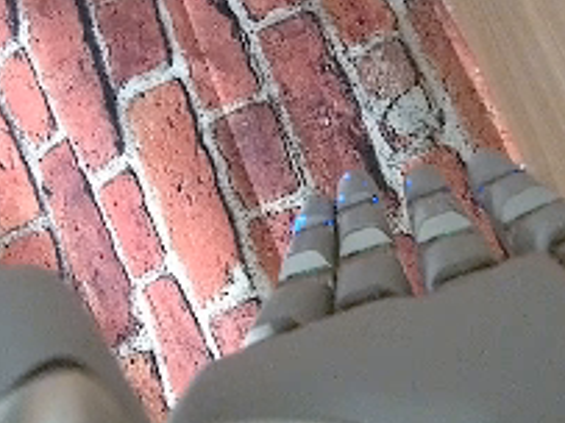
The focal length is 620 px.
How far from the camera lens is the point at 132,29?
22.62 inches

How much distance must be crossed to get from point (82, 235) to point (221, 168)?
16.7 centimetres

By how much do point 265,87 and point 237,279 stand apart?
6.29 inches

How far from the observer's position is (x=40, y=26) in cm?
58.8

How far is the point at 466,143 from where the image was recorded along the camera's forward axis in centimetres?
53.9

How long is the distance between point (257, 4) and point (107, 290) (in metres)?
0.289

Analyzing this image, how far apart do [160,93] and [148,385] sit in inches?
9.60

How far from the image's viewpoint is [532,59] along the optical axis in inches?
16.31

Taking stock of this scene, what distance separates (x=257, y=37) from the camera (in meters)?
0.563

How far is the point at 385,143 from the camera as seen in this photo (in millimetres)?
539

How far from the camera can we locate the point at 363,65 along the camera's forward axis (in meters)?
0.554

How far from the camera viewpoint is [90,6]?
0.586m

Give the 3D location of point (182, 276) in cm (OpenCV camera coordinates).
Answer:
(-8.7, 5.0, 53.5)

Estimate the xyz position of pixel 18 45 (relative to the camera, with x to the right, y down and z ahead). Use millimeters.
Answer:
(-263, -152, 596)

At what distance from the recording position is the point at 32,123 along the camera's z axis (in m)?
0.607

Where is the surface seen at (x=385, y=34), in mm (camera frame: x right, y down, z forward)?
(94, -151, 563)
